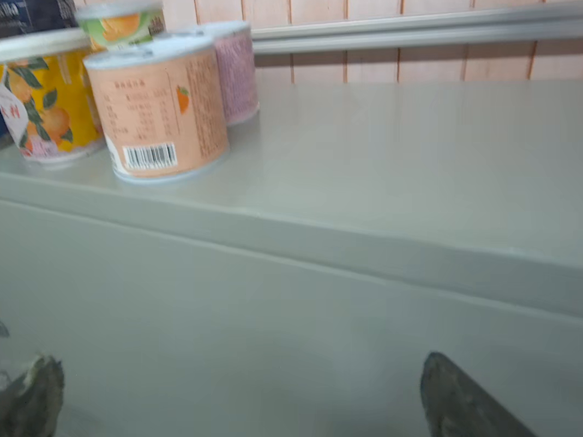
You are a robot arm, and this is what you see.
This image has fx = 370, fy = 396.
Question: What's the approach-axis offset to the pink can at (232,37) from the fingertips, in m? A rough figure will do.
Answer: roughly 0.20 meters

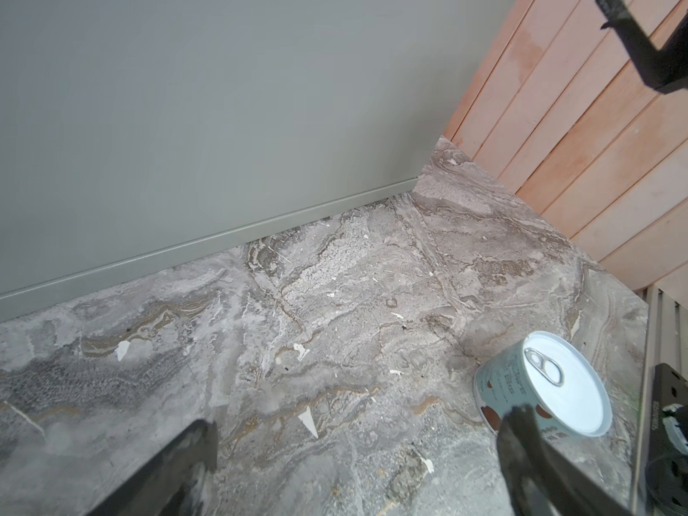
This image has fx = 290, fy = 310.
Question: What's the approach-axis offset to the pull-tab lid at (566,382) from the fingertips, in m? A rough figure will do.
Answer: roughly 0.10 meters

